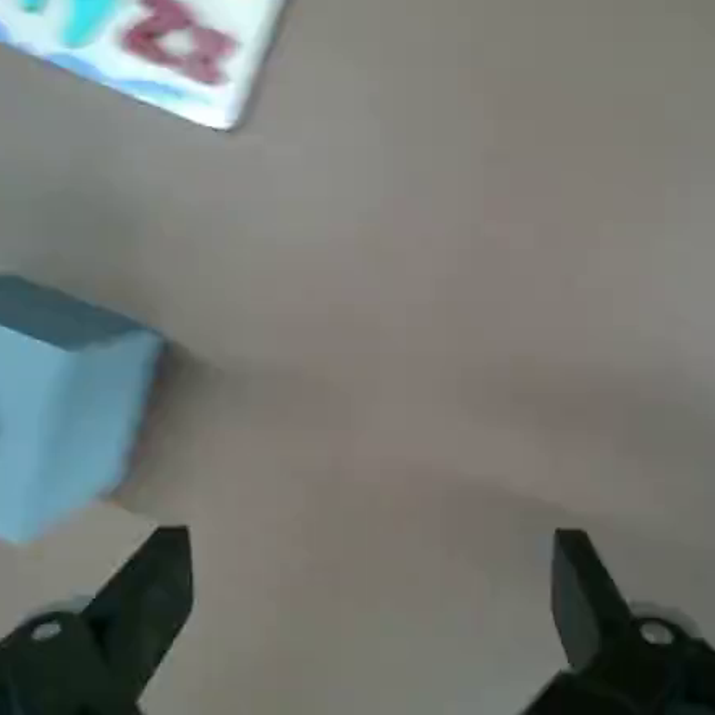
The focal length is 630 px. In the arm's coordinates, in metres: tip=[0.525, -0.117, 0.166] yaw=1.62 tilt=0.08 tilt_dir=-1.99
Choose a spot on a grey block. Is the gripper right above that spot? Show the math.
Grey block: at (0, 401)
Spot straight below the gripper: (421, 403)
Offset right in the picture ≈ -0.172 m
Offset up in the picture ≈ 0.013 m
Picture right, in the arm's axes = (cos(yaw), sin(yaw)) = (cos(1.62), sin(1.62)) = (-0.049, 0.999)
Picture up, in the arm's axes = (-sin(yaw), cos(yaw)) = (-0.999, -0.049)
Move = offset right × picture right + offset up × picture up = -0.172 × (-0.049, 0.999) + 0.013 × (-0.999, -0.049) = (-0.005, -0.172) m
Goal = tip + move = (0.525, -0.117) + (-0.005, -0.172) = (0.520, -0.289) m
Length of the move = √((-0.005)² + (-0.172)²) = 0.172 m
Lined up (within 0.02 m)? 0.172 ≥ 0.02, so no
